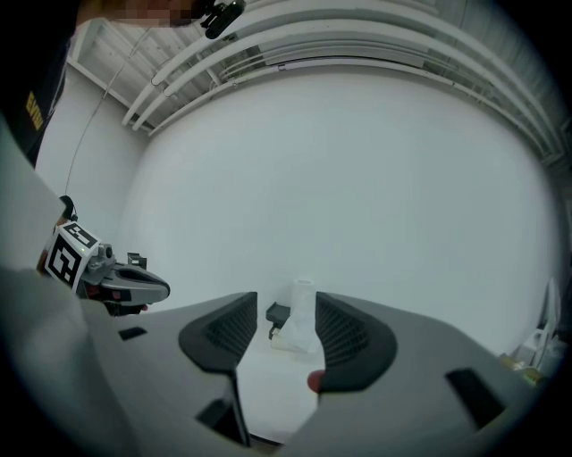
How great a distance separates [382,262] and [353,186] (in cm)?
25.6

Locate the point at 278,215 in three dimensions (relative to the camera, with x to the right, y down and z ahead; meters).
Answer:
(-0.029, -0.040, 0.457)

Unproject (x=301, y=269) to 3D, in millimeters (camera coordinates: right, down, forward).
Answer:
(45, 130, 403)

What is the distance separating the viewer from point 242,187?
1.717ft

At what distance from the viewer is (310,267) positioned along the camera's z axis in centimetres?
39.8

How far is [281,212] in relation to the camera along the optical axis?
457mm

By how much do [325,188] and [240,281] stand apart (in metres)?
0.436

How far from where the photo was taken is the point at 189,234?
55.7 cm

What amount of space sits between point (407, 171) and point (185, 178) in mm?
1071

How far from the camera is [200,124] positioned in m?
0.773

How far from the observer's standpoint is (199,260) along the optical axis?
51.3cm

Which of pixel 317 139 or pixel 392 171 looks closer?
pixel 392 171

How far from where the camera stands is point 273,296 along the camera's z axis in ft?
1.339

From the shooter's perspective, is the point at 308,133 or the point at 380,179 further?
the point at 308,133

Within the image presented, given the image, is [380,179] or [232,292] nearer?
[380,179]

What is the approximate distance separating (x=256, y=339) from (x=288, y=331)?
23.0cm

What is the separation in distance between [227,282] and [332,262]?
14.88 inches

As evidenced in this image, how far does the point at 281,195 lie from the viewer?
469 millimetres

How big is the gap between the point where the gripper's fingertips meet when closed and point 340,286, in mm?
330

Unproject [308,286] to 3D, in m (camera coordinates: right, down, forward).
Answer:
(0.064, 0.174, 0.376)

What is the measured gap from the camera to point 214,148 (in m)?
0.639

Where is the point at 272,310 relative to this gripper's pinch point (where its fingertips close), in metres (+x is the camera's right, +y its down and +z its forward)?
(-0.036, 0.190, 0.250)

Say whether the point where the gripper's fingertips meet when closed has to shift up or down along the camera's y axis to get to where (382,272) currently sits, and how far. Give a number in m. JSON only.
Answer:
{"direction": "down", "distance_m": 0.082}

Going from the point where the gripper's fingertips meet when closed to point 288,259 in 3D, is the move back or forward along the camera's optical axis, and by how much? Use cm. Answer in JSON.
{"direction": "forward", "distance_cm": 31.3}

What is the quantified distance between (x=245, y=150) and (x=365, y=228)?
59.6 centimetres
